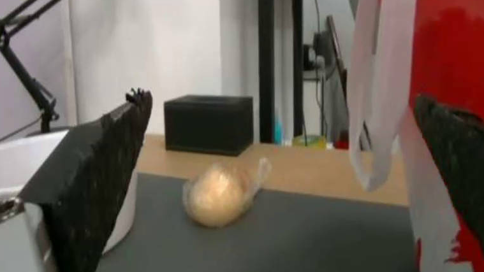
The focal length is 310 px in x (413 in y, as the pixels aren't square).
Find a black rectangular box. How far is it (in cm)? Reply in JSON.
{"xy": [201, 123], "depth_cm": 75.6}
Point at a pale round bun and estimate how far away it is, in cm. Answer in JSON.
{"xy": [216, 199], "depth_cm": 44.6}
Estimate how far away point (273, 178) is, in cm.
61.5
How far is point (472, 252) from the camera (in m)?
0.168
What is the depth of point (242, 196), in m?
0.469
